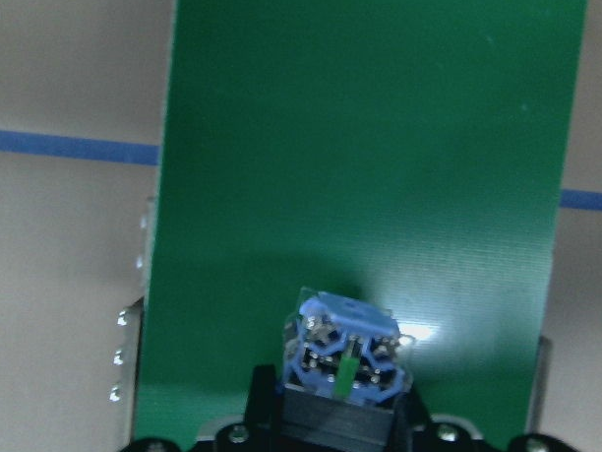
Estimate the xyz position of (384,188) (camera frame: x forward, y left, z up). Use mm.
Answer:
(168, -31, 14)

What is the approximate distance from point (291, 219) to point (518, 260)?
88mm

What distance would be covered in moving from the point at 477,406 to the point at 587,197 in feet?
0.48

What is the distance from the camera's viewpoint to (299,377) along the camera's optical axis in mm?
130

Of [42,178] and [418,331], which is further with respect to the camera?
[42,178]

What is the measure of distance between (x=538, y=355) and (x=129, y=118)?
8.40 inches

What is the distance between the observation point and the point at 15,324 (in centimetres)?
23.0

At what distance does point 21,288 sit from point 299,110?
0.17 meters

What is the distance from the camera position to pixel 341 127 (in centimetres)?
16.5

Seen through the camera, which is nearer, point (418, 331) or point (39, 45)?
point (418, 331)

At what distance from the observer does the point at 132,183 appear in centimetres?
23.0

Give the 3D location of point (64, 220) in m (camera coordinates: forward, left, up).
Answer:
(0.228, 0.119, 0.003)

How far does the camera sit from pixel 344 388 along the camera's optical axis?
0.13m

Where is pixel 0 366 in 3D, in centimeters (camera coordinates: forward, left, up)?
(23.0, 15.3, -7.2)

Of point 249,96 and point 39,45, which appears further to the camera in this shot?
point 39,45

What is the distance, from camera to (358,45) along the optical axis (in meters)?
0.16

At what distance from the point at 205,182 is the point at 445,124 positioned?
0.09 metres

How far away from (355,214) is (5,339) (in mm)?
191

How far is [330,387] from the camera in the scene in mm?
129

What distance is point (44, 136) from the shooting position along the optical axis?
22.5 centimetres

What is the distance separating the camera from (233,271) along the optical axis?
0.17 metres
